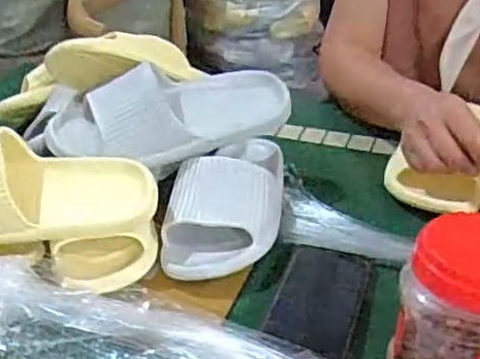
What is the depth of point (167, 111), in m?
0.681
